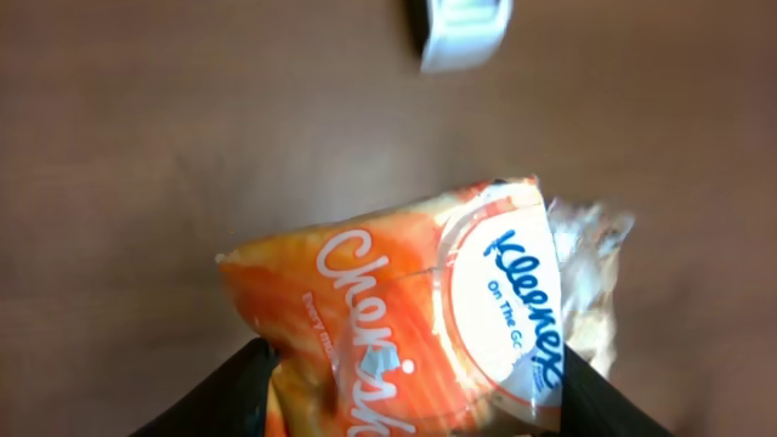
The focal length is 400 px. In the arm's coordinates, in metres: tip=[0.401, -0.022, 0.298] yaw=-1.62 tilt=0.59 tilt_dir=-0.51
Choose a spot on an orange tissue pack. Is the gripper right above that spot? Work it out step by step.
Orange tissue pack: at (424, 302)
Spot straight below the gripper: (385, 358)
Gap right in the image ≈ -0.001 m
Gap up in the image ≈ 0.017 m
Image right, in the arm's axes = (cos(yaw), sin(yaw)) = (cos(-1.62), sin(-1.62)) = (-0.049, -0.999)
Image up, in the arm's axes = (-sin(yaw), cos(yaw)) = (0.999, -0.049)
Move = gap right × image right + gap up × image up = -0.001 × (-0.049, -0.999) + 0.017 × (0.999, -0.049) = (0.017, 0.000) m
Goal = tip + move = (0.401, -0.022) + (0.017, 0.000) = (0.418, -0.022) m
Distance to move = √(0.017² + 0.000²) = 0.017 m
Lined up (within 0.02 m)? 0.017 < 0.02, so yes
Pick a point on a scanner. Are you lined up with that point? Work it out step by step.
Scanner: at (465, 29)
Spot straight below the gripper: (385, 358)
Gap right in the image ≈ 0.149 m
Gap up in the image ≈ 0.240 m
Image right, in the arm's axes = (cos(yaw), sin(yaw)) = (cos(-1.62), sin(-1.62)) = (-0.049, -0.999)
Image up, in the arm's axes = (-sin(yaw), cos(yaw)) = (0.999, -0.049)
Move = gap right × image right + gap up × image up = 0.149 × (-0.049, -0.999) + 0.240 × (0.999, -0.049) = (0.232, -0.161) m
Goal = tip + move = (0.401, -0.022) + (0.232, -0.161) = (0.633, -0.183) m
Distance to move = √(0.232² + (-0.161)²) = 0.282 m
Lined up (within 0.02 m)? 0.282 ≥ 0.02, so no
